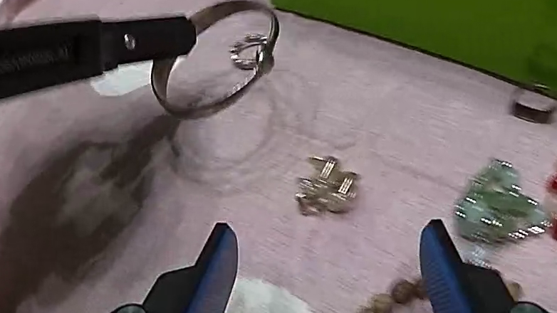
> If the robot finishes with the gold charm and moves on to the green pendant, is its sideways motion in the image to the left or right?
Right
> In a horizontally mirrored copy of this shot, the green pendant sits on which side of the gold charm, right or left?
Left
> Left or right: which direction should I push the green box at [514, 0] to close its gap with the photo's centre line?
Left
